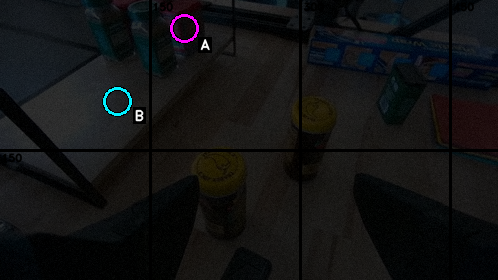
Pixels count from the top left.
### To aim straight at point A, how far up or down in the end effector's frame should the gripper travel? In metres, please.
up by 0.092

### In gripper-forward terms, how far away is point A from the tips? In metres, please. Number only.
0.368

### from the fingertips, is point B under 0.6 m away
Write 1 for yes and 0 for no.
1

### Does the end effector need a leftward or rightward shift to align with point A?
left

